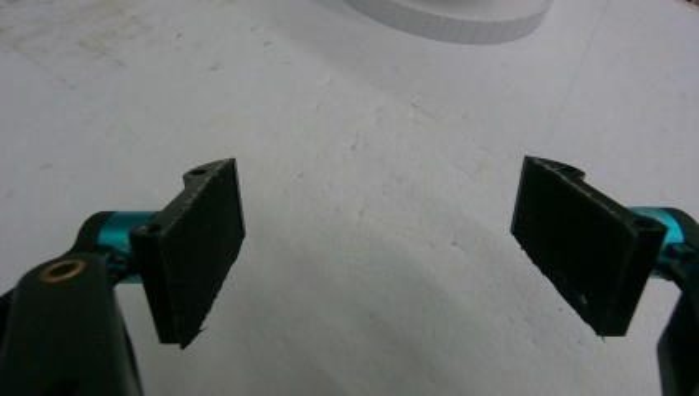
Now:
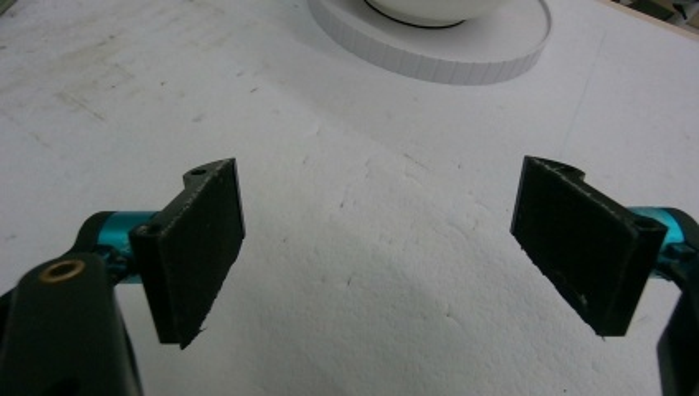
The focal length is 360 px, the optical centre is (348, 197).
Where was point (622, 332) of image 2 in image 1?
on the gripper
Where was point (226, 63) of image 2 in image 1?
[239, 18]
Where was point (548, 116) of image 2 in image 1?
[550, 74]
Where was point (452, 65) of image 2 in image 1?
[458, 23]
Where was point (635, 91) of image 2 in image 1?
[636, 54]
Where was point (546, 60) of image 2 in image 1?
[549, 23]
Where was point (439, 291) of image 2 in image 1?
[445, 222]
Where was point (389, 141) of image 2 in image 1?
[398, 92]
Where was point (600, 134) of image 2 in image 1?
[600, 91]
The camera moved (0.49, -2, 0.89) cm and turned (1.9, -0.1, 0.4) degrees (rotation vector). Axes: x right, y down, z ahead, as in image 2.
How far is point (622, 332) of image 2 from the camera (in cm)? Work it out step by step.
In image 1: it moves with the camera, so can't triangulate
Depth by eye ≈ 7.6 cm
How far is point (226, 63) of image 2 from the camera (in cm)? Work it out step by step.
In image 1: (239, 18)
Lens distortion: small
Without the rotation = (239, 18) rotated by (-1.9, 0.1, -0.4) degrees = (240, 33)
Parallax in y = 33 − 63 = -30 px
Pixels from centre = 33 − 197 = -164 px
Depth = (focal length × move down − pixels from centre × move ahead) ÷ parallax = (360 × (-2) − (-164) × 0.89) ÷ (-30) = (-720 − (-145.96)) ÷ (-30) = -574.04 ÷ (-30) = 19.1 cm
